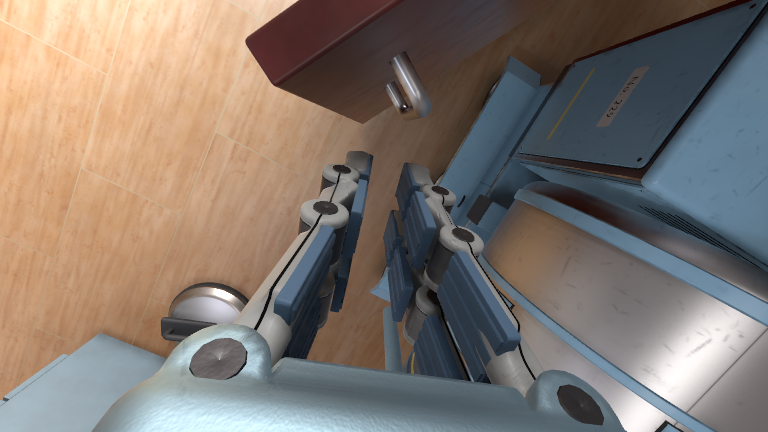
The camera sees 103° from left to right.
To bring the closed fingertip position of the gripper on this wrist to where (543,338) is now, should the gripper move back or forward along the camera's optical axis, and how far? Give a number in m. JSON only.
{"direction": "forward", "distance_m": 0.223}

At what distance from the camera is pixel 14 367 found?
106.0 cm

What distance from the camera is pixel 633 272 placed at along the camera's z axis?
32.8 centimetres

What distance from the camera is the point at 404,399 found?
4.9 cm

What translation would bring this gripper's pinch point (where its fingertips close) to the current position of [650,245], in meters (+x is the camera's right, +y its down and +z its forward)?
(0.281, 0.030, 0.172)

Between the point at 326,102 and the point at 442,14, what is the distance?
8.3cm

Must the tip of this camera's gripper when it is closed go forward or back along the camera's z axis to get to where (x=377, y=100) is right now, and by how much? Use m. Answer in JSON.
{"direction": "forward", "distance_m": 0.257}

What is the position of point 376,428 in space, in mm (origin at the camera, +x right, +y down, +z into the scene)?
(-1, 29, 42)

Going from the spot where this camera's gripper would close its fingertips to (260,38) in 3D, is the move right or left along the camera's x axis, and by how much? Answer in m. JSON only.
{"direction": "left", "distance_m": 0.039}

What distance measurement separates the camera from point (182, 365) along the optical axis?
4.5cm

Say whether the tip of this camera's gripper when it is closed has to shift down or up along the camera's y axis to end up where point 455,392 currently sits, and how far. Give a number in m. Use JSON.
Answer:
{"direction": "down", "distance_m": 0.031}

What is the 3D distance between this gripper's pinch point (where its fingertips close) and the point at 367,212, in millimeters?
796

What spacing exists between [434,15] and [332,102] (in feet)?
0.286

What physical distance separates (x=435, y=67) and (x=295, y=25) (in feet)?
1.357

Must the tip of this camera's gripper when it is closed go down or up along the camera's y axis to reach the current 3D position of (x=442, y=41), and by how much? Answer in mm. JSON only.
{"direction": "up", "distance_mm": 141}

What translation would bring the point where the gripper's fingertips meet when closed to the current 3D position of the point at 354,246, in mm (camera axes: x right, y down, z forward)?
(-8, 10, -42)

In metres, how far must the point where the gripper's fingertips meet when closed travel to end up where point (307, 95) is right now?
0.067

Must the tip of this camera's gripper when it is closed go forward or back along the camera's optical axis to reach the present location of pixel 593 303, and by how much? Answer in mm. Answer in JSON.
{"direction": "forward", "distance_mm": 197}

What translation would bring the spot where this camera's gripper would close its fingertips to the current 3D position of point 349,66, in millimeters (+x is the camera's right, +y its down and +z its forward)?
(-13, -70, -6)

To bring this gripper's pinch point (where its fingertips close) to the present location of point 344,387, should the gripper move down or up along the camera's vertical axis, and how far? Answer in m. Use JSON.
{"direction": "down", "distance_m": 0.027}
